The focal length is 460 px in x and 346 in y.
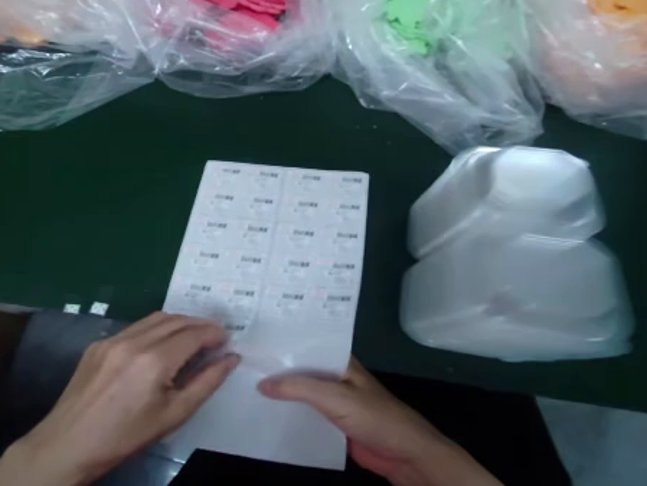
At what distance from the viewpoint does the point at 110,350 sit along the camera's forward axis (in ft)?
0.973

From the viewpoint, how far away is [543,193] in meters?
0.322

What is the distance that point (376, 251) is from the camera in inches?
17.16

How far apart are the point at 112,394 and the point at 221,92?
38.7cm

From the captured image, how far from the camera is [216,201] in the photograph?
440 mm

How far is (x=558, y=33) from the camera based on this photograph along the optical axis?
45.0cm

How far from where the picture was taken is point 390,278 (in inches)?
16.84

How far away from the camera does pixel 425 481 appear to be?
0.334 m

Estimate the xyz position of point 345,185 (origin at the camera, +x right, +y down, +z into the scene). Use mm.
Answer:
(20, -75, 458)

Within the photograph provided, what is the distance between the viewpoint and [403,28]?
1.722 ft

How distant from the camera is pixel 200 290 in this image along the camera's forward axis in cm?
40.9

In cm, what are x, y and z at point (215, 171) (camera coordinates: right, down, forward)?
(-11.0, -9.6, 45.1)

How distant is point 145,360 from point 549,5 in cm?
53.2

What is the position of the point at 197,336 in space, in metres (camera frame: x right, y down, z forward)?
(-0.091, 0.088, 0.335)
